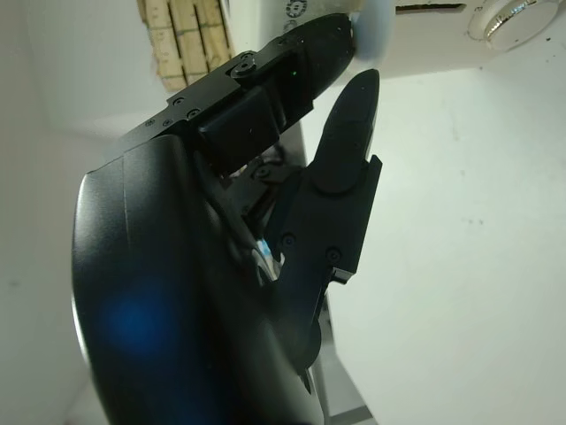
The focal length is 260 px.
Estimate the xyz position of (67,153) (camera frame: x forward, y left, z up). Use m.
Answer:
(2.524, 2.016, 0.500)

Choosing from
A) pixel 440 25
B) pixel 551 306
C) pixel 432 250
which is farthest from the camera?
pixel 432 250

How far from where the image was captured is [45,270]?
7.803ft

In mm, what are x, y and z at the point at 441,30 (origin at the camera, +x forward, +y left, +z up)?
(122, -78, 82)

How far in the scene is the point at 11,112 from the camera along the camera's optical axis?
222.5cm

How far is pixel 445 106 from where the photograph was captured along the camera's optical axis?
22.0cm

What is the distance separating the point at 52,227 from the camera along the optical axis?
2.434m

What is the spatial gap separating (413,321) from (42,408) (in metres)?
3.411

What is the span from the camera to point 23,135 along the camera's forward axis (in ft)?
7.501

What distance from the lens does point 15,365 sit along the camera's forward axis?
2154 mm

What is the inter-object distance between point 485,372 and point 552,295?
118 millimetres

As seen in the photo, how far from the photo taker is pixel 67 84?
8.004 feet

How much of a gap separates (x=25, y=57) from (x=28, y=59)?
31 millimetres

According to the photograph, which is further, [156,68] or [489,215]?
[156,68]

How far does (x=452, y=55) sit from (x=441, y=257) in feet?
0.635

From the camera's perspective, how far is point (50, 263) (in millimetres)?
2409

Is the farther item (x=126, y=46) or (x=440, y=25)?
(x=126, y=46)

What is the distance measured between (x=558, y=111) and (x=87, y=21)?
129.42 inches

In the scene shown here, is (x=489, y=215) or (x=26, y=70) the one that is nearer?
(x=489, y=215)

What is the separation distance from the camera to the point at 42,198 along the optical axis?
7.804 feet

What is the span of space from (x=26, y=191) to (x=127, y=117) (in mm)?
1103

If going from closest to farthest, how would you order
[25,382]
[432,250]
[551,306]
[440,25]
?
1. [440,25]
2. [551,306]
3. [432,250]
4. [25,382]

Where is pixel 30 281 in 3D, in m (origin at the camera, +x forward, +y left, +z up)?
(2.290, 2.179, -0.671)
